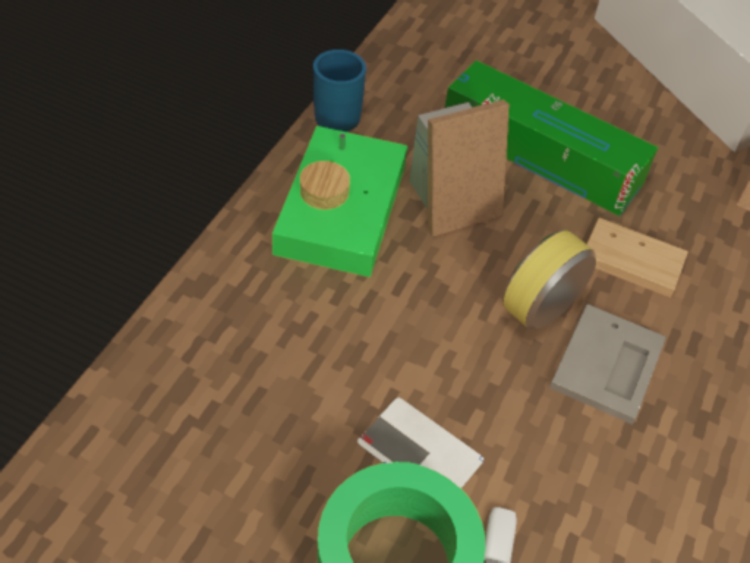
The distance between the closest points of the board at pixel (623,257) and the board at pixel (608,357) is 2.0 inches.
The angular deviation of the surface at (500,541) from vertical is 90 deg.
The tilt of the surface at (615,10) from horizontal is 90 deg.
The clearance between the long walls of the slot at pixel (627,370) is 0.9 inches.
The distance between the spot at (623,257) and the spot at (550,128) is 5.7 inches.
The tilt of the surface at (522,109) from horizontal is 0 deg.
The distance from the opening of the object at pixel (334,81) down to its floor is 2.4 inches.
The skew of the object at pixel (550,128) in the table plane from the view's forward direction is 60 deg.
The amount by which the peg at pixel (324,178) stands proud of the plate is 0.6 inches.
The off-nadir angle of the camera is 39 deg.
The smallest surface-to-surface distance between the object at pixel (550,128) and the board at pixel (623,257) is 0.9 inches.
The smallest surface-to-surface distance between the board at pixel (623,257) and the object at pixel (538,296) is 1.4 inches.
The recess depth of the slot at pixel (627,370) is 0.3 inches.
